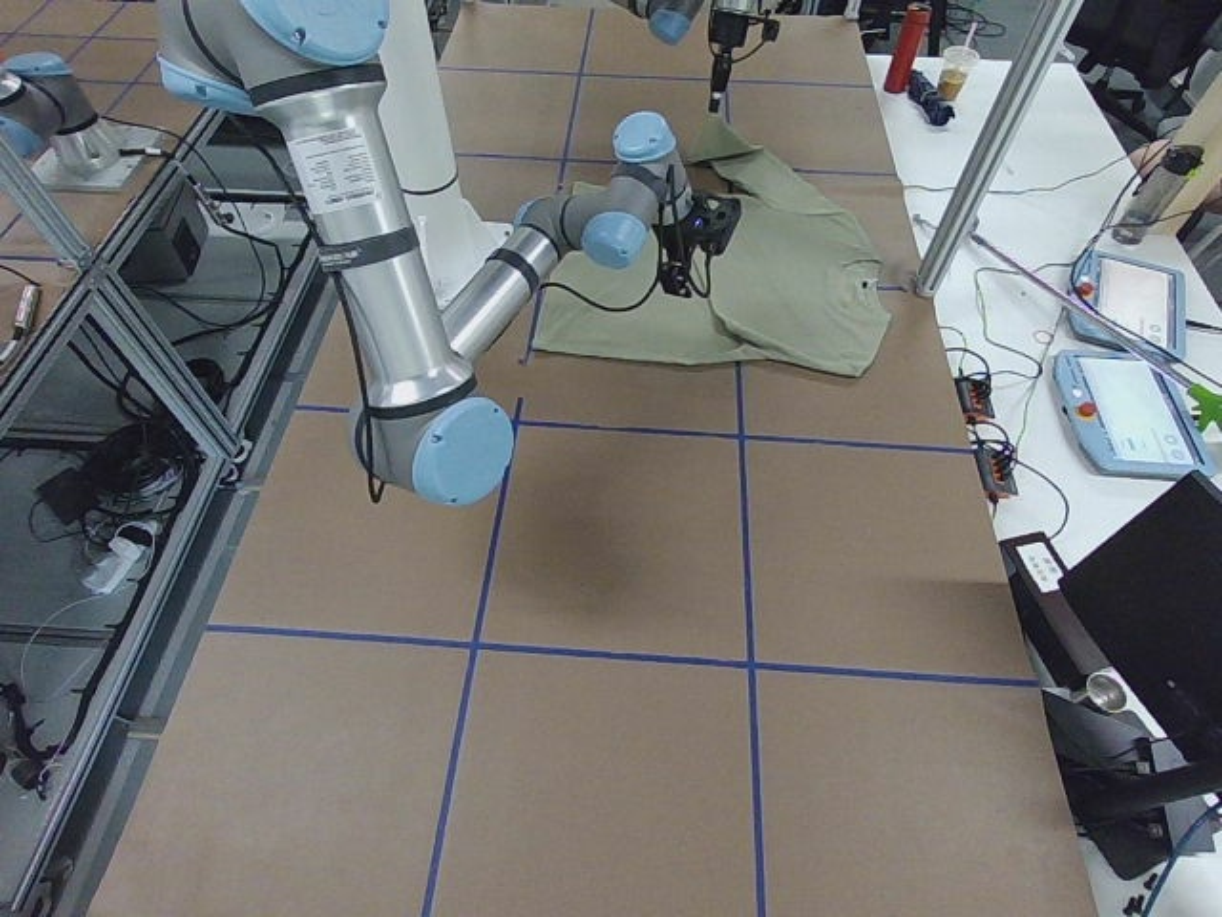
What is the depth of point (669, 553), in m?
1.10
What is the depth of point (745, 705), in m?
0.97
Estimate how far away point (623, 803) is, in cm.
90.3
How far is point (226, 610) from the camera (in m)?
1.05
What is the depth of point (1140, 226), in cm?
169.5
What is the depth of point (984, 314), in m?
1.56
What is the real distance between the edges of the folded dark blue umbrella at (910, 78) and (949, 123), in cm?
20.1
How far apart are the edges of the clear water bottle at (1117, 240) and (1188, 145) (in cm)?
22.7
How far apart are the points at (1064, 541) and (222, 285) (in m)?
2.61
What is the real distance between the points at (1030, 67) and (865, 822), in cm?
109.6
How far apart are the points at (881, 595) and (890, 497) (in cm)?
17.7
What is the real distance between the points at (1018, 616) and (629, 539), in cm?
60.4
